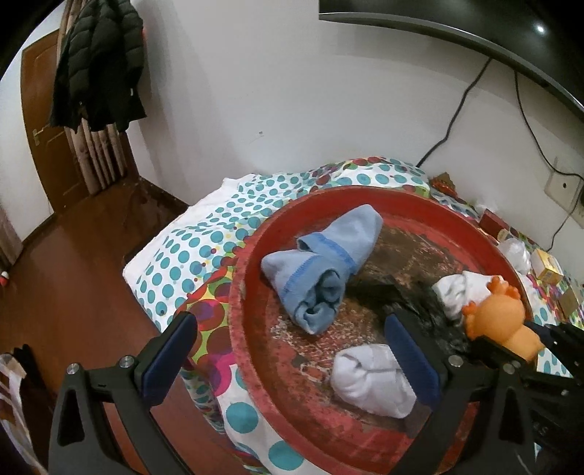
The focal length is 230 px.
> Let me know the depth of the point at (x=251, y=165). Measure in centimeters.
Somewhere near 71.2cm.
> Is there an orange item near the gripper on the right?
Yes, there is an orange item right by the gripper on the right.
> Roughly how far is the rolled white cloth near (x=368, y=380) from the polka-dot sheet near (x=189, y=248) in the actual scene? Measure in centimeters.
About 36.7cm, straight-line.
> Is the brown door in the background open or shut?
The brown door looks shut.
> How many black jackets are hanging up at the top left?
One
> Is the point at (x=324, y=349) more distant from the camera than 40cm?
No
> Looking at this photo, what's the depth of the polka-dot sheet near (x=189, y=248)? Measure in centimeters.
Somewhere near 38.5cm.
